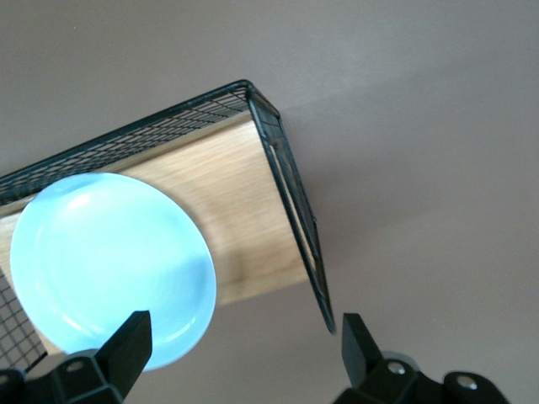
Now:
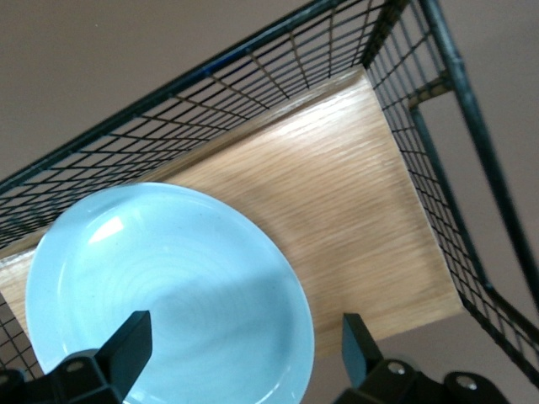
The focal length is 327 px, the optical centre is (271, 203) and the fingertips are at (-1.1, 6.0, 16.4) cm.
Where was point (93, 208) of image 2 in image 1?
[64, 188]
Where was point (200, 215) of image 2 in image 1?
[144, 198]
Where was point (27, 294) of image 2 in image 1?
[11, 248]
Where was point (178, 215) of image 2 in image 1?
[129, 197]
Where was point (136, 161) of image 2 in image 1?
[101, 159]
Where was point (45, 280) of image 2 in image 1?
[25, 238]
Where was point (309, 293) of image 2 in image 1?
[219, 257]
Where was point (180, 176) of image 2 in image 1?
[133, 169]
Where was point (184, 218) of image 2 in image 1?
[133, 200]
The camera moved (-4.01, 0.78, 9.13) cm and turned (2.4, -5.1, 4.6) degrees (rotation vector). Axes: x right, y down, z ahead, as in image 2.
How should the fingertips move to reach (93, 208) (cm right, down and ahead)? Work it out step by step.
Match in image 1: (64, 188)
Lens distortion: small, but the point shifts too little to triangulate reliably
Depth ~ 19.7 cm
Right of the camera ~ -10.9 cm
Down from the camera ~ 0.3 cm
From the fingertips = (right, down, depth) - fingertips = (-10.9, 0.3, 19.7) - (-1.1, 6.0, 16.4) = (-9.8, -5.7, 3.3) cm
Between the fingers? no
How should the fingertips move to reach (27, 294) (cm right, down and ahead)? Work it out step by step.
Match in image 1: (11, 248)
Lens distortion: small
With the camera's turn undone = (11, 248) rotated by (-2.4, 5.1, -4.6) degrees = (58, 277)
Disparity in x = 58 - 27 = 31 px
Pixels from centre = 58 - 271 = -213 px
Depth = (focal length * move right - pixels from centre * move ahead) / disparity = (327 * (-4.01) - (-213) * 9.13) / 31 = (-1311.27 - (-1944.69)) / 31 = 633.42 / 31 = 20.4 cm
Right of the camera ~ -15.5 cm
Down from the camera ~ 5.7 cm
From the fingertips = (right, down, depth) - fingertips = (-15.5, 5.7, 20.4) - (-1.1, 6.0, 16.4) = (-14.4, -0.3, 4.0) cm
Between the fingers? no
